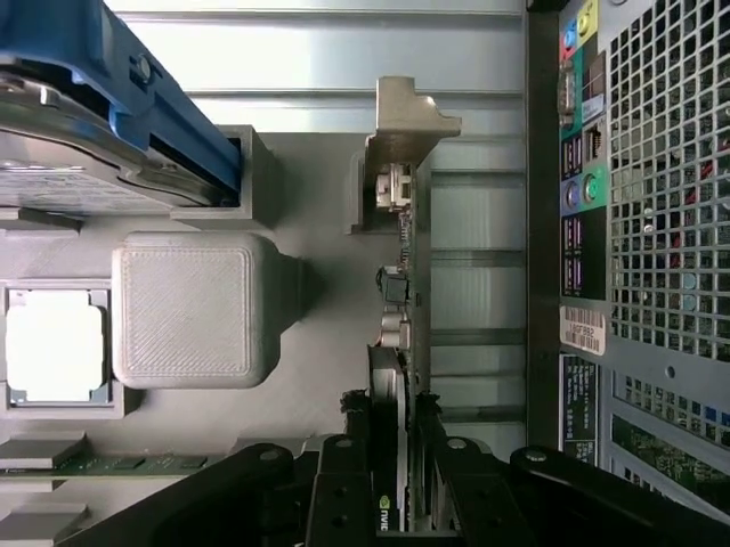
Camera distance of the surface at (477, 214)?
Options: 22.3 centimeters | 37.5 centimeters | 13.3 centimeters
22.3 centimeters
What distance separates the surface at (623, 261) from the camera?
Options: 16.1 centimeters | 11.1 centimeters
16.1 centimeters
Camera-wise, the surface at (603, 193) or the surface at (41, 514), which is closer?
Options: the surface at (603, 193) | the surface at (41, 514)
the surface at (603, 193)
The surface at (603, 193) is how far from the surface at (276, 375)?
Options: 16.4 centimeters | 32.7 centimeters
16.4 centimeters
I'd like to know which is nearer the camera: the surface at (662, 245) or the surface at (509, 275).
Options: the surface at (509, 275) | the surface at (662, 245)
the surface at (662, 245)
